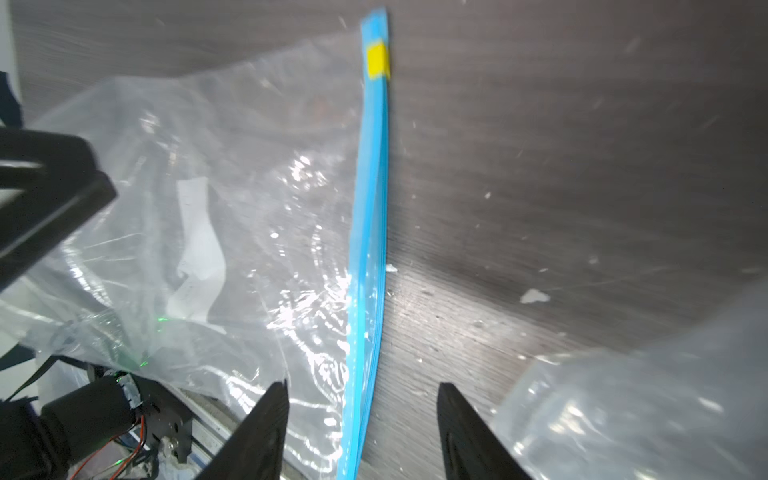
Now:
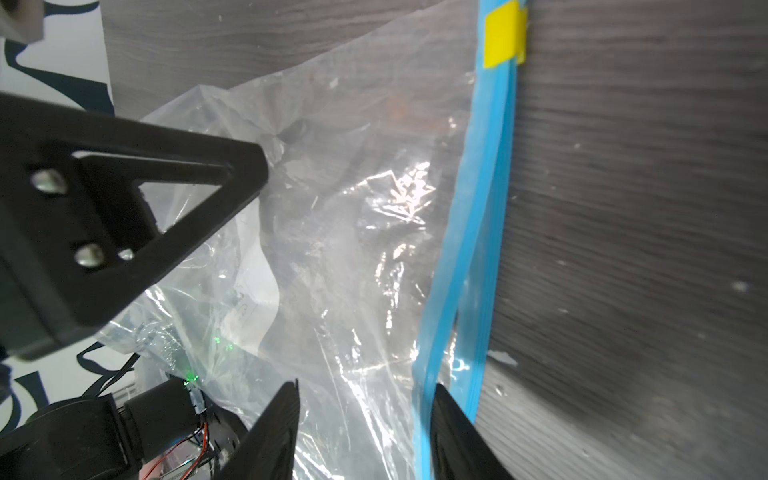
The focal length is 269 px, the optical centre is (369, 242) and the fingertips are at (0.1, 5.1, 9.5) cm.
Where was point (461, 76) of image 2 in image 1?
[356, 81]
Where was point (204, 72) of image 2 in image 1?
[139, 66]
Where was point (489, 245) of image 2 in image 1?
[380, 192]
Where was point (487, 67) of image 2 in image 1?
[370, 79]
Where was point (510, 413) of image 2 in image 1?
[398, 306]
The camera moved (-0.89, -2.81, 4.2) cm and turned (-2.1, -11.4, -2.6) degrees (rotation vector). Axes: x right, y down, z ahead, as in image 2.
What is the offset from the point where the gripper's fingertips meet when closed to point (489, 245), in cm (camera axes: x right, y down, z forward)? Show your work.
Same point in image 1: (380, 192)
Lens distortion: small, but non-square pixels can throw off triangulation
Depth ~ 9.8 cm
Right of the camera = (x - centre x) * depth / focal length = (489 - 369) * 9.8 / 269 = 4.4 cm
Down from the camera = (y - centre y) * depth / focal length = (245 - 242) * 9.8 / 269 = 0.1 cm
Offset = (right, down, depth) - fingertips = (4.4, 0.1, 9.8) - (0.1, 5.1, 9.5) = (4.3, -5.0, 0.3) cm
Between the fingers? no
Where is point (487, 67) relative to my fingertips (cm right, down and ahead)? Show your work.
Same point in image 1: (370, 79)
Lens distortion: small
With the camera's turn undone = (370, 79) rotated by (2.1, 11.4, 2.6) degrees = (433, 63)
Parallax in x = 433 - 487 = -54 px
Pixels from centre = 433 - 369 = 64 px
Depth = (focal length * move right - pixels from centre * move ahead) / parallax = (269 * (-0.89) - 64 * 4.2) / (-54) = (-239.41 - 268.8) / (-54) = -508.21 / (-54) = 9.4 cm
Right of the camera ~ 4.1 cm
Down from the camera ~ -5.7 cm
Offset = (right, down, depth) - fingertips = (4.1, -5.7, 9.4) - (0.1, 5.1, 9.5) = (4.0, -10.8, -0.1) cm
Between the fingers? no
